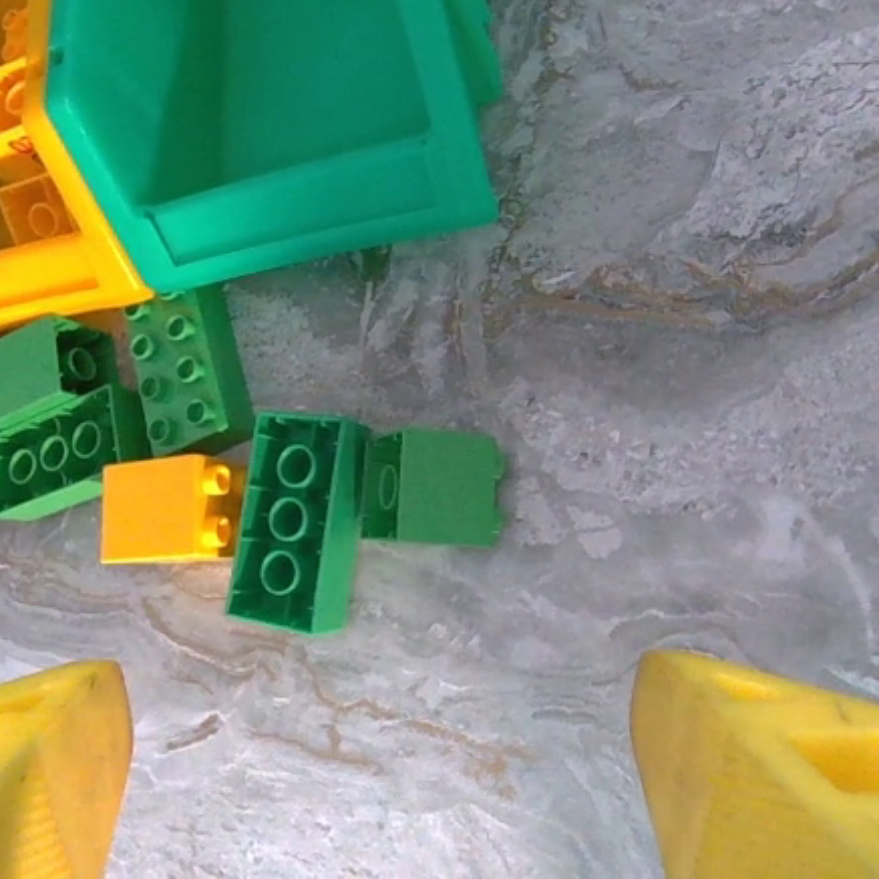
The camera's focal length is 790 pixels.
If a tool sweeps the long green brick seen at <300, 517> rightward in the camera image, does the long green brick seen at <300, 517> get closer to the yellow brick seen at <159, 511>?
no
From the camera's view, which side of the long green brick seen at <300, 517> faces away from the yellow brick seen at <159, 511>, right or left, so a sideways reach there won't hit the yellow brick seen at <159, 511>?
right
